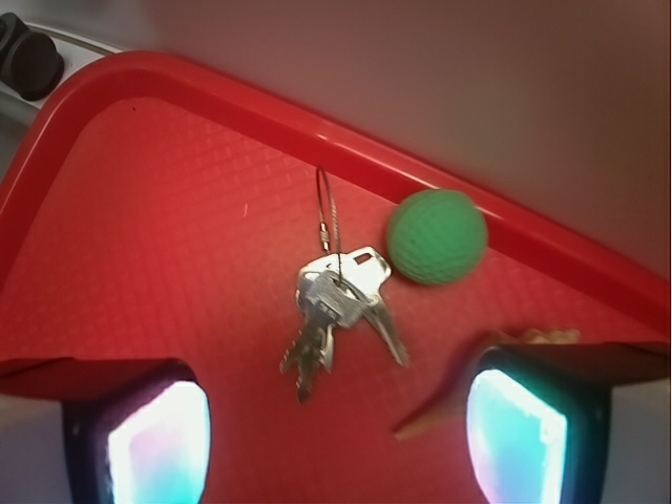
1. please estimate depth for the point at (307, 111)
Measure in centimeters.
16.6
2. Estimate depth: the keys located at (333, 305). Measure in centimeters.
15.7
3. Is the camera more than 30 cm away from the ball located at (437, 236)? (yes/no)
No.
